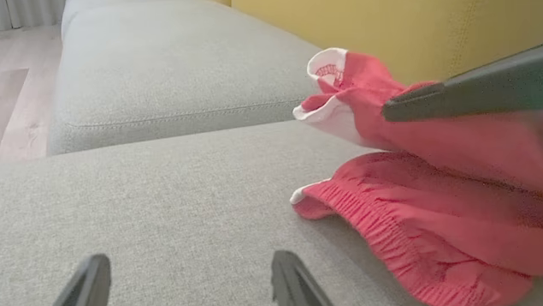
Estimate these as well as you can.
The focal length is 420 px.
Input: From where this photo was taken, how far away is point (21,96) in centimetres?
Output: Depth: 176.2 centimeters.
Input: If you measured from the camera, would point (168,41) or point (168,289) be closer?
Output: Looks like point (168,289).
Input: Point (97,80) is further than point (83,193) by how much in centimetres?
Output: 36.7 centimeters farther.
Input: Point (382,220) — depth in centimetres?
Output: 23.9 centimeters or so.
